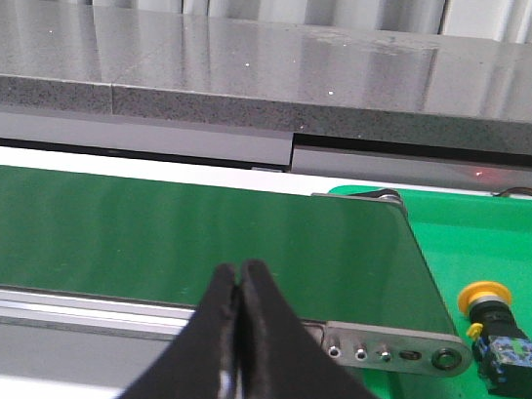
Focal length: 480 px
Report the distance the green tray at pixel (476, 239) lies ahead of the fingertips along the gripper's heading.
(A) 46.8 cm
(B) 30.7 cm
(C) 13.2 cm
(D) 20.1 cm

(B)

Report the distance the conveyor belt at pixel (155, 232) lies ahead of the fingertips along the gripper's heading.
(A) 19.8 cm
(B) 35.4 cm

(A)

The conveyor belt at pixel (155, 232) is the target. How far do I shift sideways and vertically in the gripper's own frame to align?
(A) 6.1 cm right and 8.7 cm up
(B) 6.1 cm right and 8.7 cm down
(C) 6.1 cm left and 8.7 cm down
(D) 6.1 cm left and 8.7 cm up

(C)

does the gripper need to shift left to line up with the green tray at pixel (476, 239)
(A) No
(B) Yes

(A)

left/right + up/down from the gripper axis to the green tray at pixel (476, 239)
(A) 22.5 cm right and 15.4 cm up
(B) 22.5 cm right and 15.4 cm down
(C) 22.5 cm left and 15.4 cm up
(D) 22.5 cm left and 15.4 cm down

(B)

